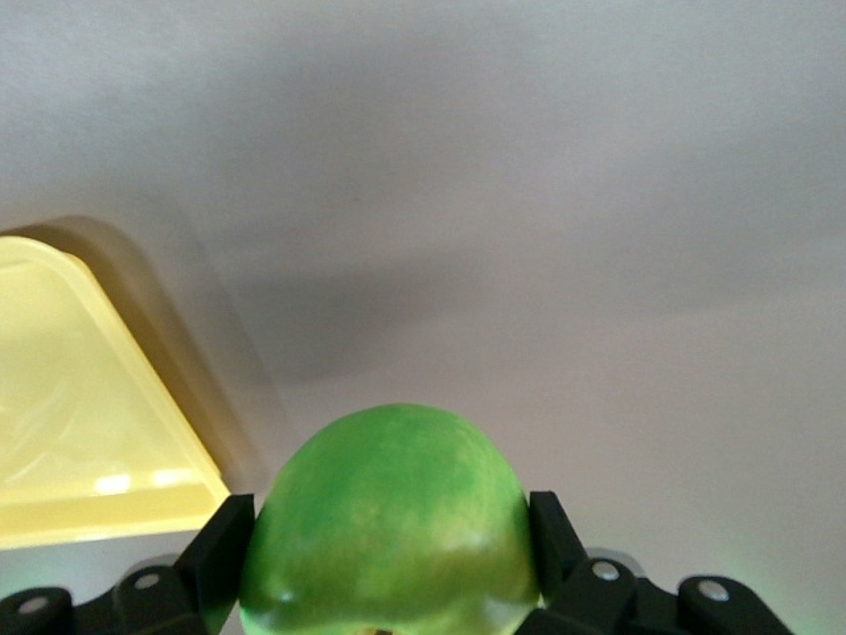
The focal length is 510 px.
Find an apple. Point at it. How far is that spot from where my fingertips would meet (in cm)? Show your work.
Where the fingertips would meet: at (392, 506), depth: about 16.4 cm
Apple: at (391, 525), depth: about 11.7 cm
Ahead = object depth - fingertip depth = 11.7 - 16.4 = -4.7 cm
Right of the fingertips: about 0.3 cm
Down from the fingertips: about -1.3 cm
Total distance = sqrt(ahead^2 + right^2 + down^2) = sqrt((-4.7)^2 + 0.3^2 + (-1.3)^2) = 4.9 cm
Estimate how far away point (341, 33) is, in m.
0.242
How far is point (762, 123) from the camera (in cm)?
25.4
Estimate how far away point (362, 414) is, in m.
0.150
